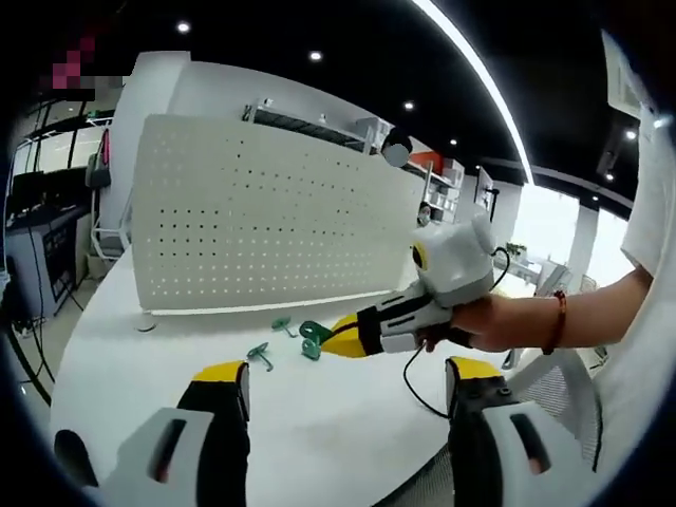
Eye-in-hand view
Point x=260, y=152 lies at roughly 13.7 inches from the camera.
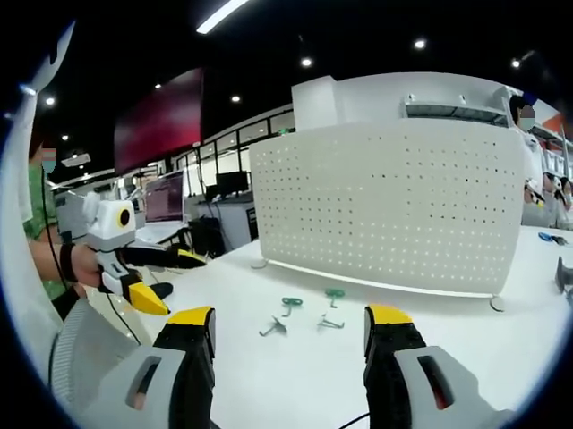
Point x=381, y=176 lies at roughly 13.4 inches from the camera.
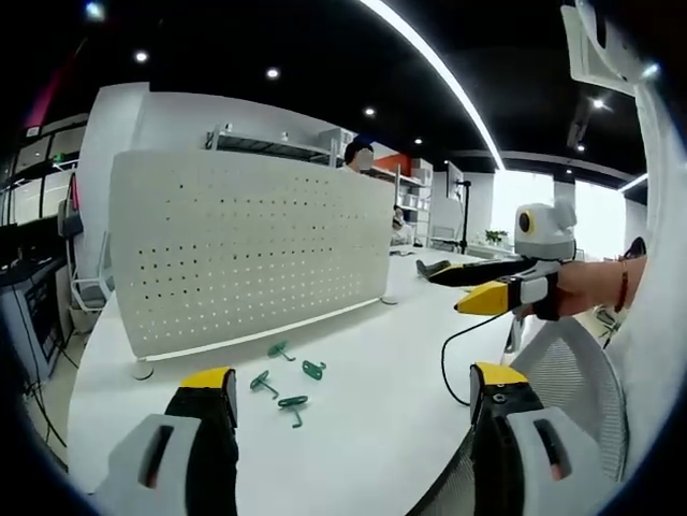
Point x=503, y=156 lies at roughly 150.4 inches from the camera.
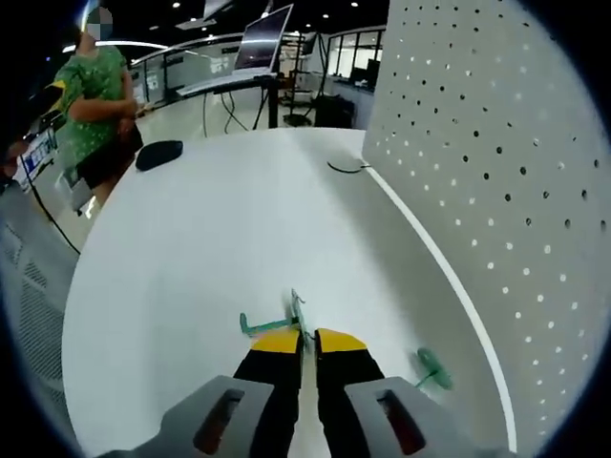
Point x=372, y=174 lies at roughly 11.0 inches from the camera.
